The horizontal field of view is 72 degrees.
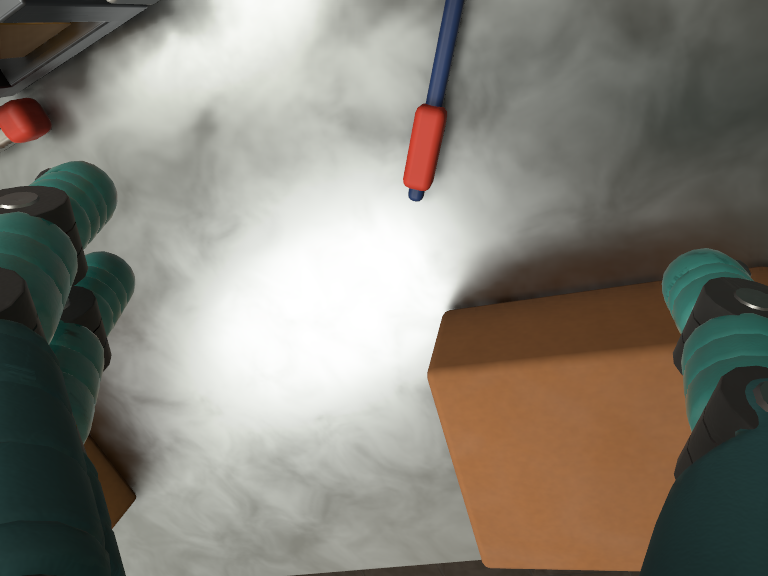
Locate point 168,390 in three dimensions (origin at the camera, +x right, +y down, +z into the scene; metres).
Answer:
(-0.196, 0.093, 0.478)

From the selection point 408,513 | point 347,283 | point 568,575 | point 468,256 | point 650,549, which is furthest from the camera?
point 568,575

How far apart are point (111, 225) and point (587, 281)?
1.158 ft

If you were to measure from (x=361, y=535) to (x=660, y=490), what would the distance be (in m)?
0.298

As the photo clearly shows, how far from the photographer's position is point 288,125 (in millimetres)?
340

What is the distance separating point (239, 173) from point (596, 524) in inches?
12.83

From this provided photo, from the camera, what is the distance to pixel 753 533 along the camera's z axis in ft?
0.190

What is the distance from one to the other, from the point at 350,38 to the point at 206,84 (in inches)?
4.00

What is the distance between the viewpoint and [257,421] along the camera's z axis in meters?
0.469

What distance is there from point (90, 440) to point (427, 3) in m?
0.504

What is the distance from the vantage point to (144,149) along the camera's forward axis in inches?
14.65

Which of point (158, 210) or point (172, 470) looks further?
point (172, 470)

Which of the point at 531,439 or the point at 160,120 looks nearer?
the point at 531,439

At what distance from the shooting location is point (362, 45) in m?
0.308

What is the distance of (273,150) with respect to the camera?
13.78 inches

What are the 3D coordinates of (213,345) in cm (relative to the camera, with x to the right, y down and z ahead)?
(-14.3, 4.8, 44.1)

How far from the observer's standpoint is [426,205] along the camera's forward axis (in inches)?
13.50

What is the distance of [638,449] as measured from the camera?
0.295m

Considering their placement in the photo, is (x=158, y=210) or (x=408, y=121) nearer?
(x=408, y=121)

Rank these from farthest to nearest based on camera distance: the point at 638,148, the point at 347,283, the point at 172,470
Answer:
the point at 172,470
the point at 347,283
the point at 638,148

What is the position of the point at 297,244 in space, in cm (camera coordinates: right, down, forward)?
(-6.2, -3.1, 37.8)

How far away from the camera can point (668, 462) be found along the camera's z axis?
0.294 meters

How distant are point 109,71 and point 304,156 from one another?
14.3 cm
